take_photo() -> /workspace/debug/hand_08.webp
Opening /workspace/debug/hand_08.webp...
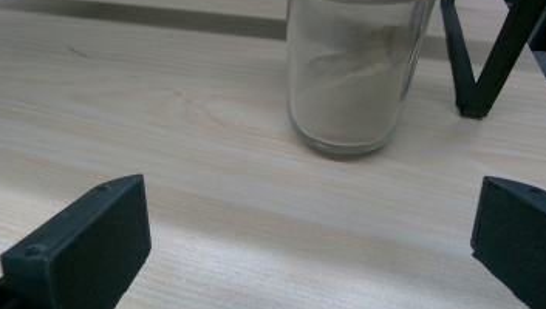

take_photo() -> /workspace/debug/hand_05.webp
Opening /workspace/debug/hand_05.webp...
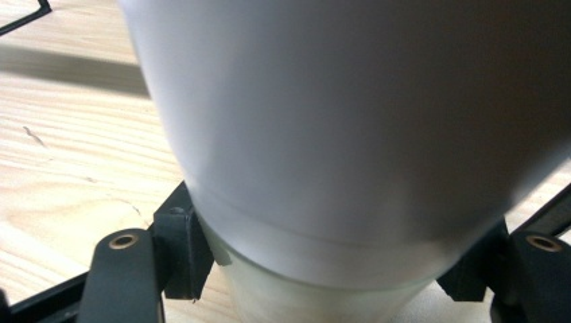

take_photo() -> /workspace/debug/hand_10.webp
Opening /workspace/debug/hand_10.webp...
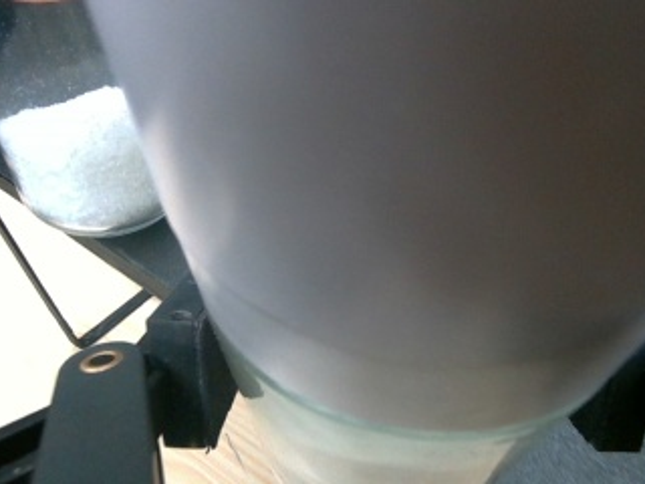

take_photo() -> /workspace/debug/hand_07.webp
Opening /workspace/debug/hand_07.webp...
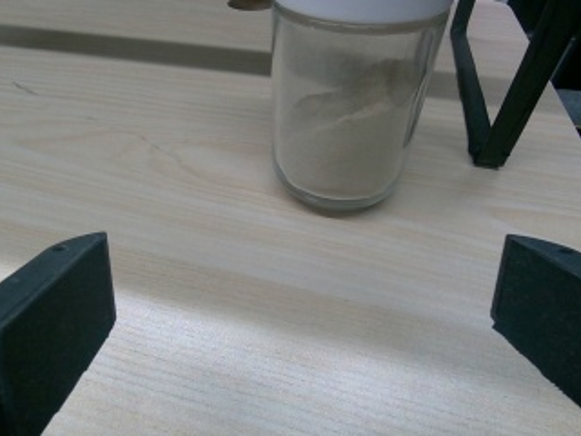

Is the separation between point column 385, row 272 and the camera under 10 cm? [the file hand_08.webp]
no
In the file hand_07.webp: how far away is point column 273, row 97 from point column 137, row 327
14.6 cm
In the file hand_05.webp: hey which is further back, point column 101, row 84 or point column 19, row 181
point column 101, row 84
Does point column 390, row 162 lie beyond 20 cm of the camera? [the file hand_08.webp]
yes
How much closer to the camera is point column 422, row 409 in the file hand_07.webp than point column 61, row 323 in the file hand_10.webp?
22.2 cm
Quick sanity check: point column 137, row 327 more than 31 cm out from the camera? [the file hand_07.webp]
no
